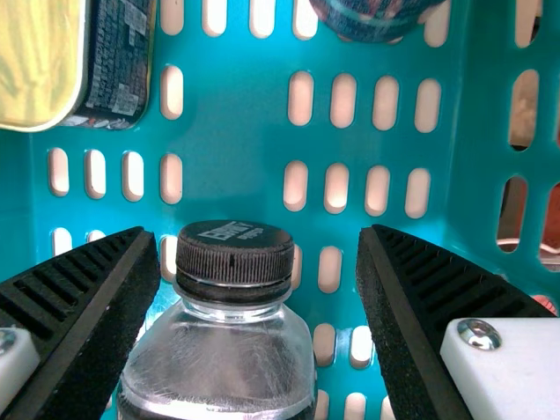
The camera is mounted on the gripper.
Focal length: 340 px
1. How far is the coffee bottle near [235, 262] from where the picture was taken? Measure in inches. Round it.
4 in
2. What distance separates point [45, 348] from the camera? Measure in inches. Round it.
3 in
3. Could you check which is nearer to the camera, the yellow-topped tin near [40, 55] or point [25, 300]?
Point [25, 300]
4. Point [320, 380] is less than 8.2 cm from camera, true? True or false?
False
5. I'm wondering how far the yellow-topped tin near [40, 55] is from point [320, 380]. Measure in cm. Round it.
17 cm
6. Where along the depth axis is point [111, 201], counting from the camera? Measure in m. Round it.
0.16 m
